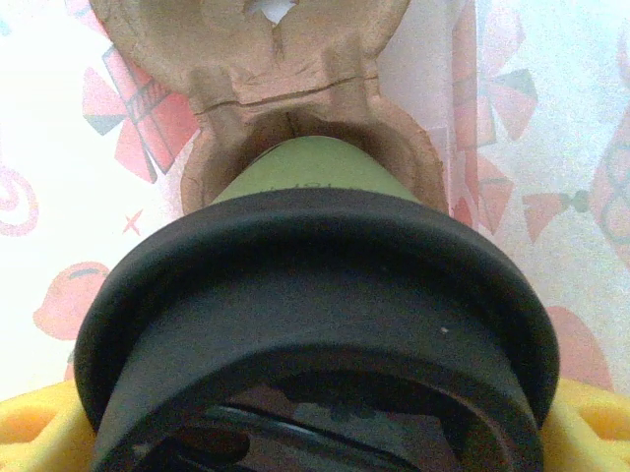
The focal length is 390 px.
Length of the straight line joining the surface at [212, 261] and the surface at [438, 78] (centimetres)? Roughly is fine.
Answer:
15
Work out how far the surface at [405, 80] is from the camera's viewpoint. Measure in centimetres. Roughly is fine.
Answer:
18
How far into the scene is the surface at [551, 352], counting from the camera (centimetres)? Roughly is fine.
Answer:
7
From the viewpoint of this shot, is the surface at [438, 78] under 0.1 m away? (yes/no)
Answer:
no
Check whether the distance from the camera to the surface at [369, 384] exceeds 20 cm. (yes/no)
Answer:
no
